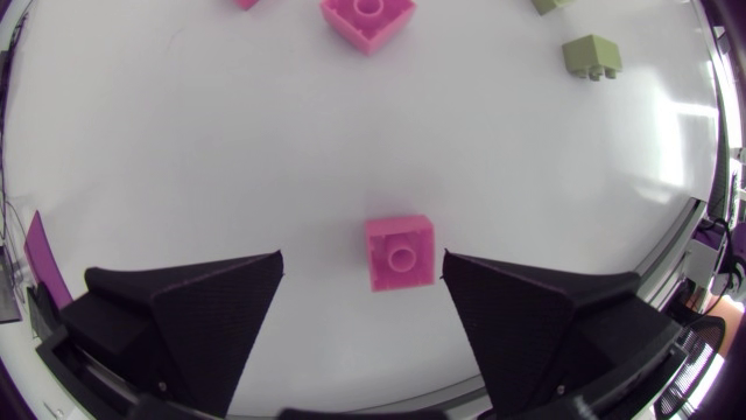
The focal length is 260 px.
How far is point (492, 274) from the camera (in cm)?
7.0
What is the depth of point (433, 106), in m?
0.13
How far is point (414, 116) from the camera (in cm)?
12.8
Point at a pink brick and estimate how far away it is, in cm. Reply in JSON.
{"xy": [400, 237], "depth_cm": 11.9}
